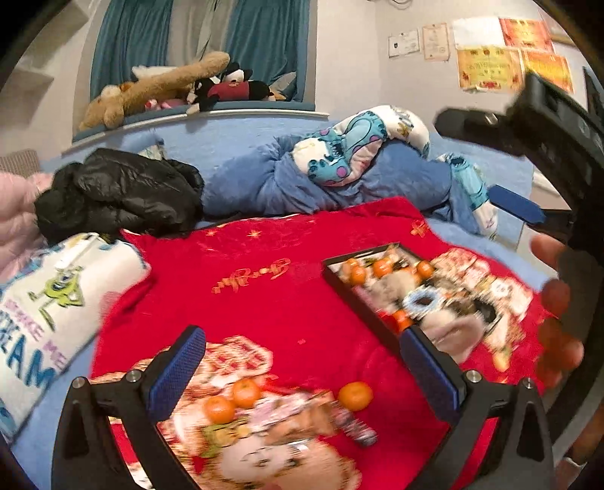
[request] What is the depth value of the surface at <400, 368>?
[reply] About 28.1 cm
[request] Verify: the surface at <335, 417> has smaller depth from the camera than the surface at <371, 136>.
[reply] Yes
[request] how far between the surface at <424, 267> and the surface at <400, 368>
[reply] About 23.8 cm
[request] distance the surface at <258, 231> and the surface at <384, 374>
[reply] About 49.2 cm
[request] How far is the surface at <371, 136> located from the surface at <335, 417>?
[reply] About 79.4 cm
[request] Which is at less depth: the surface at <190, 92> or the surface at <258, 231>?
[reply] The surface at <258, 231>
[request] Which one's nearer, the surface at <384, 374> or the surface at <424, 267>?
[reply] The surface at <384, 374>
